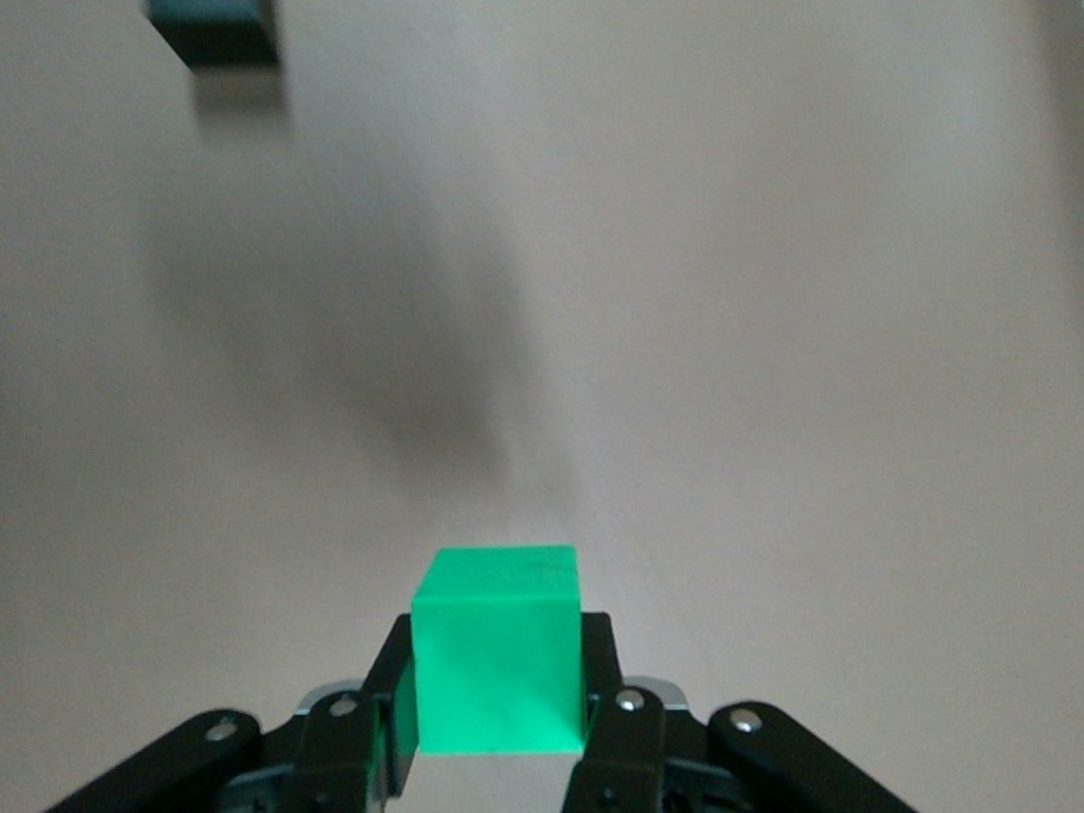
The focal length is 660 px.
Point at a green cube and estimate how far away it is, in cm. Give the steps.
Location: (495, 613)
Edge pixels: (416, 653), (580, 648)
Size in the image = √((580 - 416)² + (653 - 648)²) = 164 px
Actual size ≈ 3.4 cm
Depth = focal length × actual size / size in the image = 660 × 3.4 / 164 = 13.7 cm
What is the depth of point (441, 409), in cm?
25.3
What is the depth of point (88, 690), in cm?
23.8
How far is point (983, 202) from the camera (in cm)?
27.6
